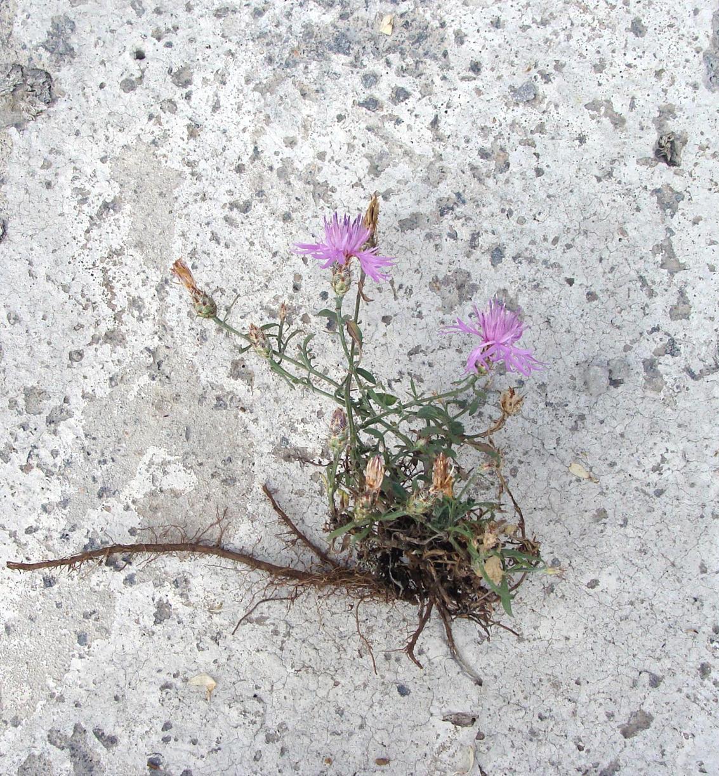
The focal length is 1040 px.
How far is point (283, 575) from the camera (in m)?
0.342
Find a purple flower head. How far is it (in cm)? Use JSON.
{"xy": [497, 340], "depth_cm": 29.4}
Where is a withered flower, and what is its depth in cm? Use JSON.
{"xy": [194, 291], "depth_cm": 29.1}
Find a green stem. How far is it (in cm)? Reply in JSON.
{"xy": [282, 358], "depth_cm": 29.6}
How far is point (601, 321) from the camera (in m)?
0.343
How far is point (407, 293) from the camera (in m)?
0.348
